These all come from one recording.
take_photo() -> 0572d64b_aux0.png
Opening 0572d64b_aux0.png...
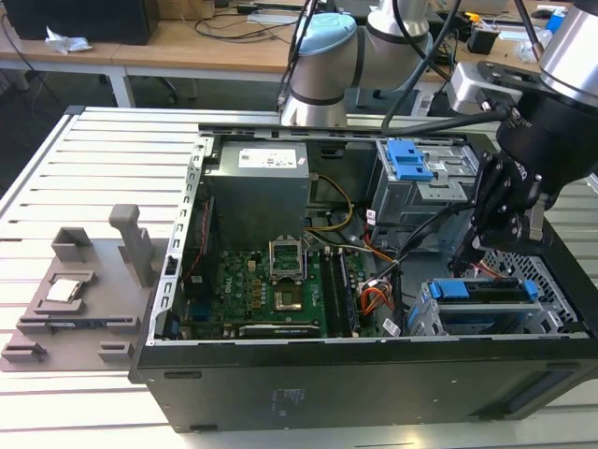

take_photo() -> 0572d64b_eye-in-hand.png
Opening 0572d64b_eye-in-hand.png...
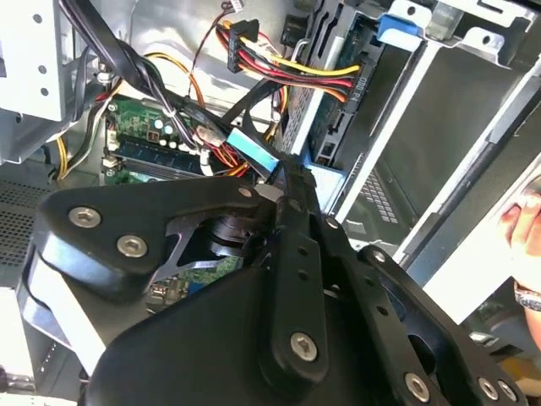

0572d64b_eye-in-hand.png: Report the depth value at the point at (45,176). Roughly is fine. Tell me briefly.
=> That's 13 inches.
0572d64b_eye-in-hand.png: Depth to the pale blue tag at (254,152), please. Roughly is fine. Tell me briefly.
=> I'd say 6 inches.
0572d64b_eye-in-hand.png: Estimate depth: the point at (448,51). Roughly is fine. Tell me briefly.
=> 9 inches or so.
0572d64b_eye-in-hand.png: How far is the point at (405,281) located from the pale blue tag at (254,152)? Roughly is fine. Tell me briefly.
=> I get 3 inches.
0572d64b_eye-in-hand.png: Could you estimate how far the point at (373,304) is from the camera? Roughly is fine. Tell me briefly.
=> Somewhere near 3 inches.
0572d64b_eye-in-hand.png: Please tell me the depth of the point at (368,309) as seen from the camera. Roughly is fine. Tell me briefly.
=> It's 3 inches away.
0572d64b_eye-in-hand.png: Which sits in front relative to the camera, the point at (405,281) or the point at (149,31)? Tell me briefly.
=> It's the point at (405,281).
